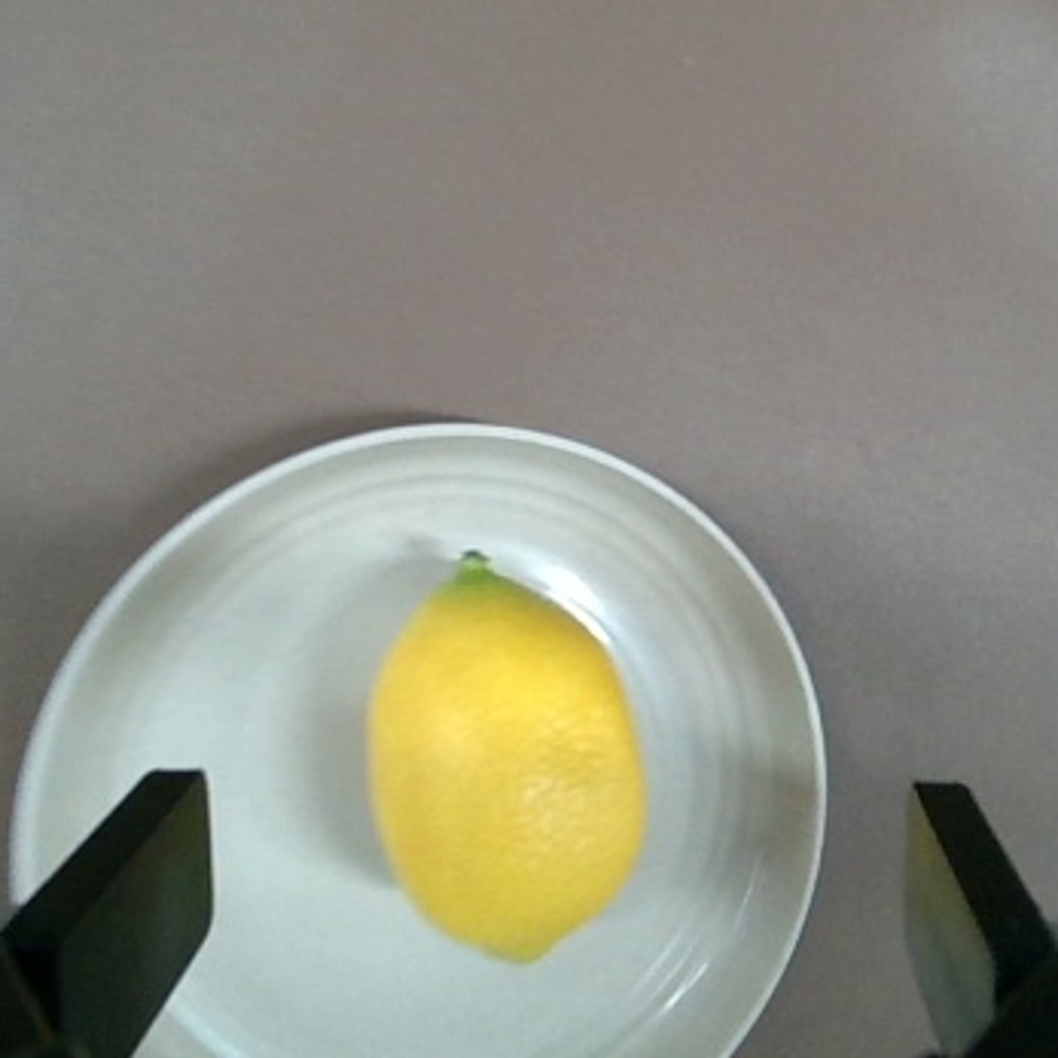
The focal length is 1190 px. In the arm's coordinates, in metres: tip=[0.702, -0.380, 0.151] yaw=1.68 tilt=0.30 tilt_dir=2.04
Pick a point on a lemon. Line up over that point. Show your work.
Lemon: at (507, 775)
Spot straight below the gripper: (464, 687)
Offset right in the image ≈ 0.007 m
Offset up in the image ≈ -0.017 m
Image right, in the arm's axes = (cos(yaw), sin(yaw)) = (cos(1.68), sin(1.68)) = (-0.109, 0.994)
Image up, in the arm's axes = (-sin(yaw), cos(yaw)) = (-0.994, -0.109)
Move = offset right * image right + offset up * image up = 0.007 * (-0.109, 0.994) + (-0.017) * (-0.994, -0.109) = (0.016, 0.009) m
New position = tip + move = (0.702, -0.380) + (0.016, 0.009) = (0.718, -0.371) m
Distance to move = sqrt(0.016^2 + 0.009^2) = 0.018 m
Lined up before moving (within 0.02 m)? 0.018 < 0.02, so yes
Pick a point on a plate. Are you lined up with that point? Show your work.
Plate: at (230, 660)
Spot straight below the gripper: (464, 687)
Offset right in the image ≈ -0.051 m
Offset up in the image ≈ 0.002 m
Image right, in the arm's axes = (cos(yaw), sin(yaw)) = (cos(1.68), sin(1.68)) = (-0.109, 0.994)
Image up, in the arm's axes = (-sin(yaw), cos(yaw)) = (-0.994, -0.109)
Move = offset right * image right + offset up * image up = -0.051 * (-0.109, 0.994) + 0.002 * (-0.994, -0.109) = (0.004, -0.051) m
New position = tip + move = (0.702, -0.380) + (0.004, -0.051) = (0.706, -0.431) m
Distance to move = sqrt(0.004^2 + (-0.051)^2) = 0.051 m
Lined up (within 0.02 m)? 0.051 >= 0.02, so no
